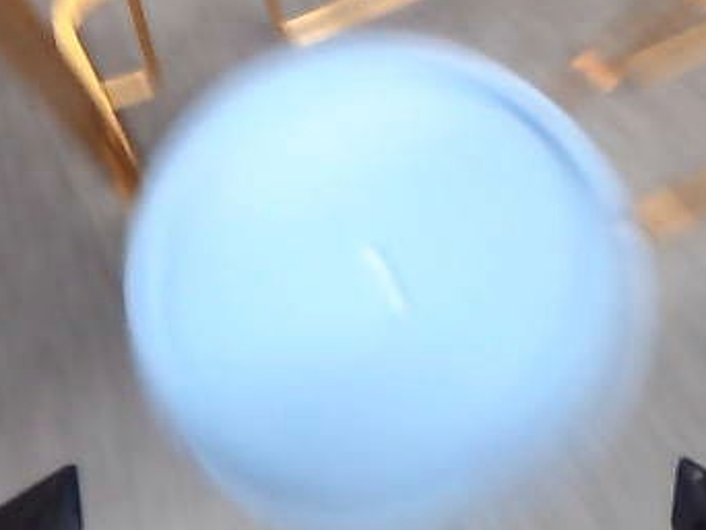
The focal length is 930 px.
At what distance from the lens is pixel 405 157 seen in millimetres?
125

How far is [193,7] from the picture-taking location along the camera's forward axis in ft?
0.873

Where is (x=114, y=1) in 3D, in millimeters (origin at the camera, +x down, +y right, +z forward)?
(-74, -66, 265)

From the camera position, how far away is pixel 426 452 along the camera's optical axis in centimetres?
12.9

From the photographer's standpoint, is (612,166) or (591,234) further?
(612,166)

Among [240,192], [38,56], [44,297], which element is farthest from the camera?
[44,297]

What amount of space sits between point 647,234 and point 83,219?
157mm

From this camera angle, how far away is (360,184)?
125 millimetres

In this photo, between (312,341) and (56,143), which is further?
(56,143)

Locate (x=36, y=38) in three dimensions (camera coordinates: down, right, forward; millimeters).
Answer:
(-38, -53, 160)

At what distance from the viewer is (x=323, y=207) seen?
0.408ft

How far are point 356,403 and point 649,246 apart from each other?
16.4cm

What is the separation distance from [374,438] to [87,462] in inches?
5.64

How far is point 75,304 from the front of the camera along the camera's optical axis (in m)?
0.254

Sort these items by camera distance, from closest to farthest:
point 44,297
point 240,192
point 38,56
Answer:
point 240,192 → point 38,56 → point 44,297

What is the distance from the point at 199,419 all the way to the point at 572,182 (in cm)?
6.0

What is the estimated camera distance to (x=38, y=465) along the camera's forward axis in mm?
247

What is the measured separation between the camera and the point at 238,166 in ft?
0.408

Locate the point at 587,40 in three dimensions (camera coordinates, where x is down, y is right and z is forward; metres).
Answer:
(-0.065, 0.068, 0.272)

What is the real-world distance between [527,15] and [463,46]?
0.021m

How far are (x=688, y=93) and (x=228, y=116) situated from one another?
0.615 ft

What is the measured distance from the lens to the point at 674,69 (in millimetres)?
272
